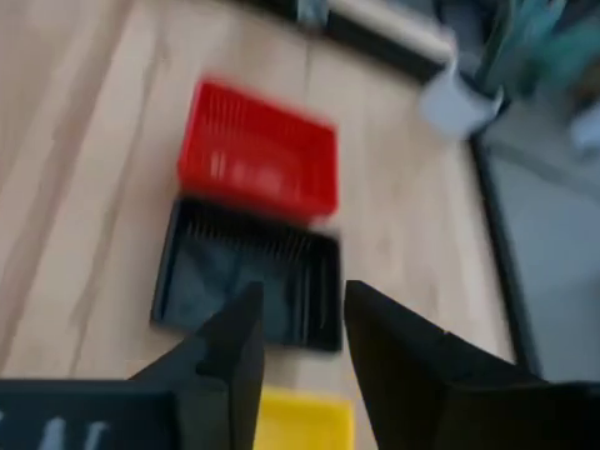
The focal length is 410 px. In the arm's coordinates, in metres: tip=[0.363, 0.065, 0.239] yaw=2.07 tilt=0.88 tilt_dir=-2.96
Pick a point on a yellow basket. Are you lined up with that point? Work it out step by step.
Yellow basket: at (304, 420)
Where the gripper would land if lowered vertically: (166, 381)
Offset right in the image ~ 0.107 m
Offset up in the image ~ -0.028 m
Image right, in the arm's axes = (cos(yaw), sin(yaw)) = (cos(2.07), sin(2.07)) = (-0.479, 0.878)
Image up, in the arm's axes = (-sin(yaw), cos(yaw)) = (-0.878, -0.479)
Move = offset right * image right + offset up * image up = 0.107 * (-0.479, 0.878) + (-0.028) * (-0.878, -0.479) = (-0.027, 0.107) m
Goal = tip + move = (0.363, 0.065) + (-0.027, 0.107) = (0.336, 0.172) m
Length of the move = sqrt((-0.027)**2 + 0.107**2) = 0.110 m
Lined up (within 0.02 m)? 0.110 >= 0.02, so no
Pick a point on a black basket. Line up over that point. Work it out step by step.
Black basket: at (231, 248)
Where the gripper would land if lowered vertically: (166, 381)
Offset right in the image ~ 0.046 m
Offset up in the image ~ 0.117 m
Image right, in the arm's axes = (cos(yaw), sin(yaw)) = (cos(2.07), sin(2.07)) = (-0.479, 0.878)
Image up, in the arm's axes = (-sin(yaw), cos(yaw)) = (-0.878, -0.479)
Move = offset right * image right + offset up * image up = 0.046 * (-0.479, 0.878) + 0.117 * (-0.878, -0.479) = (-0.125, -0.016) m
Goal = tip + move = (0.363, 0.065) + (-0.125, -0.016) = (0.238, 0.049) m
Length of the move = sqrt((-0.125)**2 + (-0.016)**2) = 0.126 m
Lined up before moving (within 0.02 m)? 0.126 >= 0.02, so no
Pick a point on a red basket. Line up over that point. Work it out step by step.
Red basket: at (256, 161)
Where the gripper would land if lowered vertically: (166, 381)
Offset right in the image ~ 0.075 m
Offset up in the image ~ 0.233 m
Image right, in the arm's axes = (cos(yaw), sin(yaw)) = (cos(2.07), sin(2.07)) = (-0.479, 0.878)
Image up, in the arm's axes = (-sin(yaw), cos(yaw)) = (-0.878, -0.479)
Move = offset right * image right + offset up * image up = 0.075 * (-0.479, 0.878) + 0.233 * (-0.878, -0.479) = (-0.240, -0.046) m
Goal = tip + move = (0.363, 0.065) + (-0.240, -0.046) = (0.123, 0.019) m
Length of the move = sqrt((-0.240)**2 + (-0.046)**2) = 0.244 m
Lined up before moving (within 0.02 m)? 0.244 >= 0.02, so no
